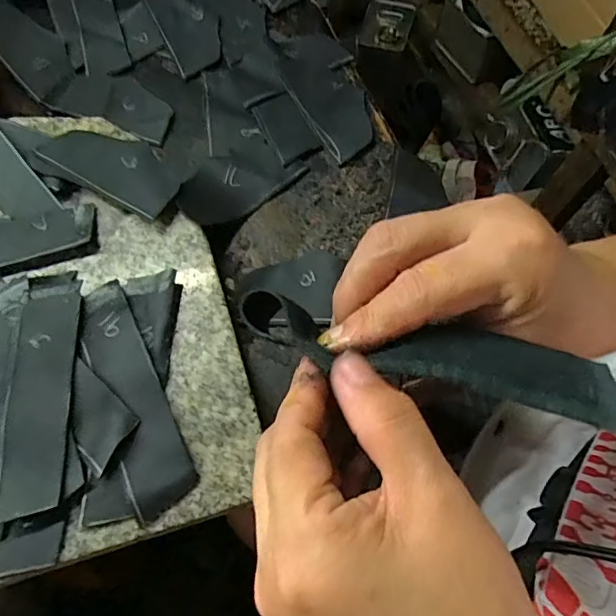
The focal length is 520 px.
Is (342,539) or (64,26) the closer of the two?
(342,539)

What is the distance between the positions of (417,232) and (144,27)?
0.315 metres

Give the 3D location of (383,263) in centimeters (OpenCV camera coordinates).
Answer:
(2.8, -1.7, 19.4)

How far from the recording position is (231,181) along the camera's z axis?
1.091 ft

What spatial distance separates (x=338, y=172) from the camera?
339 millimetres

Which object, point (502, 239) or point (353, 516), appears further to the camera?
point (502, 239)

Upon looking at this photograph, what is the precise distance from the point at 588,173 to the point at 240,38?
1.397 feet

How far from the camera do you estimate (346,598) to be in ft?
0.457

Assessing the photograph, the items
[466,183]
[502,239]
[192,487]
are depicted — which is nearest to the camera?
[502,239]

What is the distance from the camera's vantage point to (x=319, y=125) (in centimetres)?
35.2

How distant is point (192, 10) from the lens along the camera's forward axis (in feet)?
1.312

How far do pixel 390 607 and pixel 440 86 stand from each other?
1.222 metres

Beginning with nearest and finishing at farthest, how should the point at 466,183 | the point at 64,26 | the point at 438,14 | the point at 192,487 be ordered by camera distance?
the point at 192,487 < the point at 64,26 < the point at 466,183 < the point at 438,14

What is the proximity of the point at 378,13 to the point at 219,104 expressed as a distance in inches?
39.59

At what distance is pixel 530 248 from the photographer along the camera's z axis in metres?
0.179

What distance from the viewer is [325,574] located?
0.139m

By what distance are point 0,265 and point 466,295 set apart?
0.815ft

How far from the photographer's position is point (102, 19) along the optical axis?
397 millimetres

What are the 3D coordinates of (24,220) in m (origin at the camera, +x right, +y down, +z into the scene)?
(-0.164, -0.051, 0.300)

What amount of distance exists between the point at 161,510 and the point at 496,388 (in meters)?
0.157

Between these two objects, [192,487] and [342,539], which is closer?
[342,539]

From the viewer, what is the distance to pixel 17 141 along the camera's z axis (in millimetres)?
319

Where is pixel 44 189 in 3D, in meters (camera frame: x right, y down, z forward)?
(-0.156, -0.070, 0.306)
